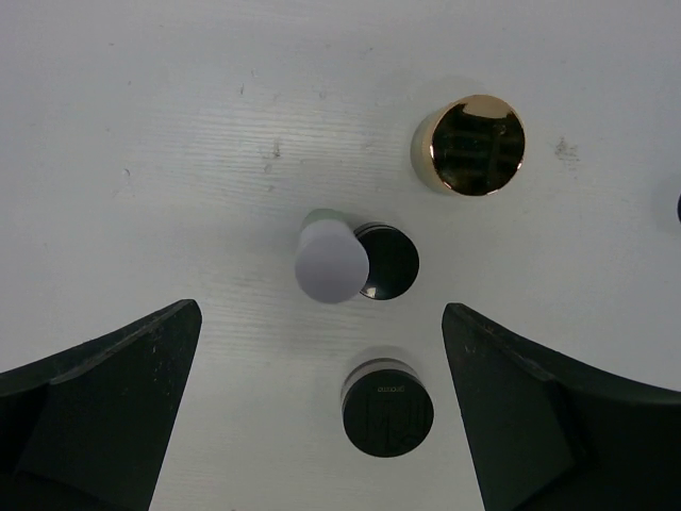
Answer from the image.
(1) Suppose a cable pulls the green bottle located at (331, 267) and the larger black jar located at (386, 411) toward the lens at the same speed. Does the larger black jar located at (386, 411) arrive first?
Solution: no
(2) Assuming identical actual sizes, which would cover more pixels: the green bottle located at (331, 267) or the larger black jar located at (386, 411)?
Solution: the green bottle
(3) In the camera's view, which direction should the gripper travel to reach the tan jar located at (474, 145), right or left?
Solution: right
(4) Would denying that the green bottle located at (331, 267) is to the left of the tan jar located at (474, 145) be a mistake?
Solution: yes
